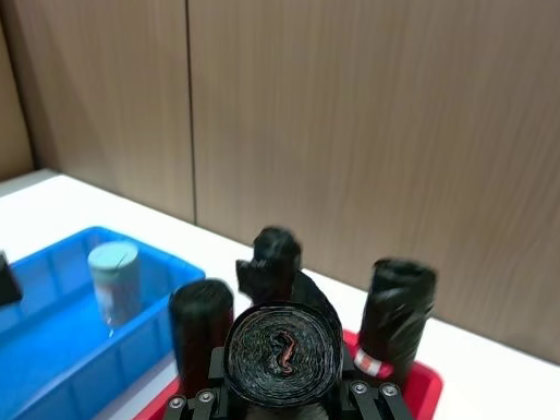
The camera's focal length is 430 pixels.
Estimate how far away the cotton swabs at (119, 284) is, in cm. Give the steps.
Real span ≈ 4.3 cm
Edges: (95, 287), (138, 282)
Apparent span = √((138 - 95)² + (287 - 282)²) = 43 px
Depth = focal length · real span / apparent span = 430 · 4.3 / 43 = 43.0 cm
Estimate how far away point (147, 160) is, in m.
0.670
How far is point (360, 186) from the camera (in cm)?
49.6
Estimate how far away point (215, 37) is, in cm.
51.9
